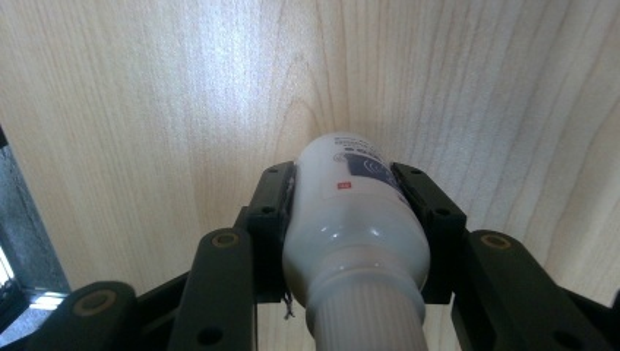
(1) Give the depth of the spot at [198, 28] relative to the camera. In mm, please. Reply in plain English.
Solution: Seen from the camera, the spot at [198, 28] lies at a depth of 111 mm.
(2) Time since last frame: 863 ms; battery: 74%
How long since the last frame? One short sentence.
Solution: It has been 863 ms since the last frame.
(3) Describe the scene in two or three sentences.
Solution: A black two-fingered gripper holds a white plastic bottle with a ribbed cap and a printed label. Behind it is a pale wood-grain surface with a bright patch of reflected light. A dark grey area shows at the left edge.
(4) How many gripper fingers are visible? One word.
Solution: Two
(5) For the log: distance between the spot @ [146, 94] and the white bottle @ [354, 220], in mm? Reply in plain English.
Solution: The real-world distance between the spot @ [146, 94] and the white bottle @ [354, 220] is approximately 99 mm.
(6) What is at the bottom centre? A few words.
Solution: A white bottle
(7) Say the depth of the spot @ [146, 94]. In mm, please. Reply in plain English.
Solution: From where the picture was taken, the spot @ [146, 94] is about 122 mm away.
